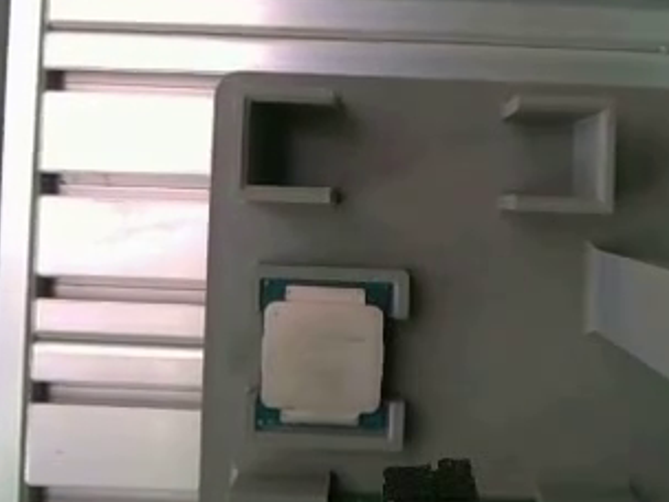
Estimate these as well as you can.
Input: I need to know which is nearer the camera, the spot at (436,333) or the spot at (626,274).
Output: the spot at (626,274)
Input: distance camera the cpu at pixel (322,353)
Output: 317 millimetres
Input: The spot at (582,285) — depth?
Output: 325 millimetres
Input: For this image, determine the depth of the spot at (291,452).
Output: 335 millimetres
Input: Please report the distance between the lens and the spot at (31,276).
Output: 345 millimetres
